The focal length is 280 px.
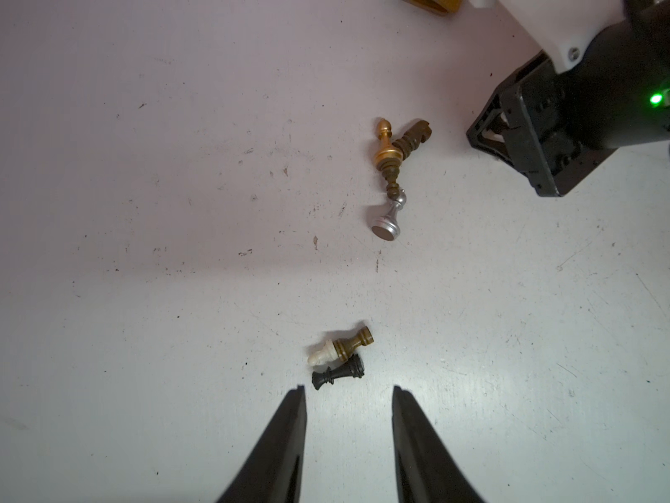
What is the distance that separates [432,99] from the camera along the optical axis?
0.810 feet

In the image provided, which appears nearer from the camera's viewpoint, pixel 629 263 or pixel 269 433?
pixel 269 433

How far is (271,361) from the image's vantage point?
0.236m

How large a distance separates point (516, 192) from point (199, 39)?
30.8cm

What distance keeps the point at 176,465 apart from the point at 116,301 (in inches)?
5.21

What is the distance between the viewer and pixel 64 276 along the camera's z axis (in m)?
0.239

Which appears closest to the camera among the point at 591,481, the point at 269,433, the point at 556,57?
the point at 269,433

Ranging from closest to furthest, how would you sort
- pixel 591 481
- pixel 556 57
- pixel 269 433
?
pixel 269 433
pixel 556 57
pixel 591 481

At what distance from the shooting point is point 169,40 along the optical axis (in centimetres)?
24.8

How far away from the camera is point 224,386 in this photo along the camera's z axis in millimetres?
235

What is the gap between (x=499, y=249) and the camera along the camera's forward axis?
0.241m

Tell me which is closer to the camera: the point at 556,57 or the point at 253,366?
the point at 556,57

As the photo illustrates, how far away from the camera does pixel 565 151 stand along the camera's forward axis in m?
0.154

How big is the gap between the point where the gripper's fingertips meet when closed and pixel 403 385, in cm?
16.0

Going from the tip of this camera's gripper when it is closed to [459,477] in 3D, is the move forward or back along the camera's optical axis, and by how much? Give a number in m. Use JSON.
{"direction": "back", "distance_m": 0.036}

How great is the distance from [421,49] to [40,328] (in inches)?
15.37

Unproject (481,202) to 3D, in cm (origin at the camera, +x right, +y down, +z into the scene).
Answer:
(13.1, -4.1, 24.3)

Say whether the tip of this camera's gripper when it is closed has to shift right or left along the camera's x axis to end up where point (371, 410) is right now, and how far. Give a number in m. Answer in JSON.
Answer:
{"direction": "right", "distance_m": 0.027}

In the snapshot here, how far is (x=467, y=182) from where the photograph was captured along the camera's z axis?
0.243m

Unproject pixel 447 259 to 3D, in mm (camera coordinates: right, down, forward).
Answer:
(99, 6, 240)

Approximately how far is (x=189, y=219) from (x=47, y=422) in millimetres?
185

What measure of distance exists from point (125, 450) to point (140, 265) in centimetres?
13.8

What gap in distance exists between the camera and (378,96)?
0.247 meters

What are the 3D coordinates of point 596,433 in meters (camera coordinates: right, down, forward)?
(0.226, 0.147, 0.234)

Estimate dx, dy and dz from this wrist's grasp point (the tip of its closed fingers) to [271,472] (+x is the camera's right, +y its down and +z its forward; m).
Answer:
(-0.018, -0.004, -0.033)

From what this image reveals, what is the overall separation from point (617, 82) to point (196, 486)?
36.5 centimetres
